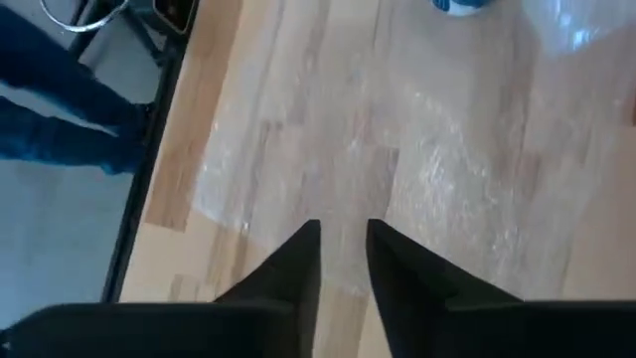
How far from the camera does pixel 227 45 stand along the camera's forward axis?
0.314 meters

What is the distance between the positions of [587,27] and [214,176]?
13.02 inches

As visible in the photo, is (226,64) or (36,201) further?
(36,201)

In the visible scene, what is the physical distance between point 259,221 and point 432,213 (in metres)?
0.145

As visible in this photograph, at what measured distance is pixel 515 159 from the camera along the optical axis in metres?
0.249

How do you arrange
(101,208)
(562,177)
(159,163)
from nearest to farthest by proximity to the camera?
(562,177)
(159,163)
(101,208)

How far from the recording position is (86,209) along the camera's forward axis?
1297mm

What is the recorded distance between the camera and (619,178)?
234 millimetres

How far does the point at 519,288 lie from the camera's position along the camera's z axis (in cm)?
23.8

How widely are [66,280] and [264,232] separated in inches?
56.13

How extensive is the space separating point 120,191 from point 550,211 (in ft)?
4.611

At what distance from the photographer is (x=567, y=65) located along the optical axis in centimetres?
25.0

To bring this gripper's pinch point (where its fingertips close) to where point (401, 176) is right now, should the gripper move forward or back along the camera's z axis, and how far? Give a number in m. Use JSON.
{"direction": "forward", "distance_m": 0.155}

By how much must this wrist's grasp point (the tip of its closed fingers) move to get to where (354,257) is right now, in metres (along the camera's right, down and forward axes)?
(0.021, 0.044, 0.154)

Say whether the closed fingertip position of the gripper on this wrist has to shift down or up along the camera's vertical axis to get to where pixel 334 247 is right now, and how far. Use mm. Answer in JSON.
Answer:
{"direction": "down", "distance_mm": 36}

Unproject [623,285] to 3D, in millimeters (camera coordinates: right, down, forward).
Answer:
(216, 74, 225)

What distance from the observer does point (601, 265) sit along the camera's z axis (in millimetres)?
229

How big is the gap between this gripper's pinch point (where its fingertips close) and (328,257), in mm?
165

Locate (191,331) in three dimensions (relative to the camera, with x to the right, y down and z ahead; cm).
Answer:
(-1.3, 1.6, 3.4)

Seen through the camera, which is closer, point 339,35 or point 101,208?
point 339,35

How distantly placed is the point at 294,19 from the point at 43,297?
5.217 ft

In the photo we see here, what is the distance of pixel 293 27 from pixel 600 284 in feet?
1.052

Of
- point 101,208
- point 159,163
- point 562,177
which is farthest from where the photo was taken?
point 101,208

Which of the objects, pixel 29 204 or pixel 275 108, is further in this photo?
pixel 29 204

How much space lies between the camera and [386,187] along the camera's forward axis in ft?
0.873

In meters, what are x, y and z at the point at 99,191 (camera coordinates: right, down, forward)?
(-0.872, 0.043, 1.295)

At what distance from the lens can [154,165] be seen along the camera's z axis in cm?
31.2
